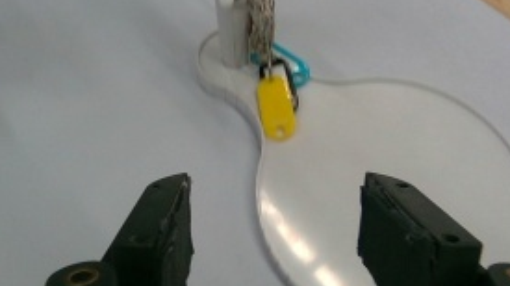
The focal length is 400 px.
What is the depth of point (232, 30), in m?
0.263
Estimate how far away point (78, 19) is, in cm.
33.3
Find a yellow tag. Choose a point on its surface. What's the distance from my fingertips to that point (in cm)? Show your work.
Where the fingertips would meet: pixel (273, 212), depth ≈ 11.2 cm
Yellow tag: pixel (273, 93), depth ≈ 27.2 cm
Ahead = object depth − fingertip depth = 27.2 − 11.2 = 16.0 cm
Right of the fingertips ≈ 1.3 cm
Down from the fingertips ≈ -6.8 cm
Straight-line distance = √(ahead² + right² + down²) = √(16.0² + 1.3² + (-6.8)²) = 17.4 cm
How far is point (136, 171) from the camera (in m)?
0.275
